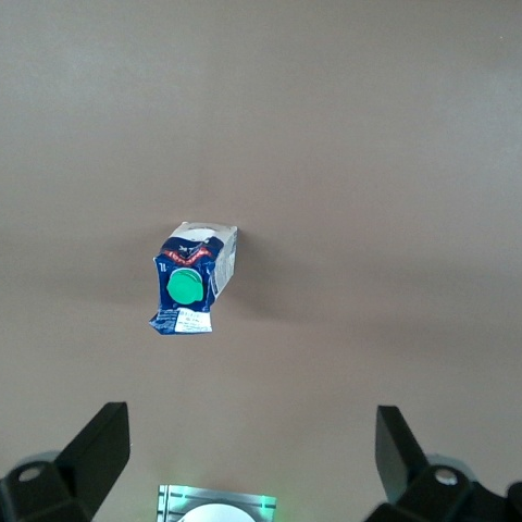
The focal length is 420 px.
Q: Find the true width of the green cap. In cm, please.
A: 3.5 centimeters
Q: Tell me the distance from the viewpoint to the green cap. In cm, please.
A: 39.5 centimeters
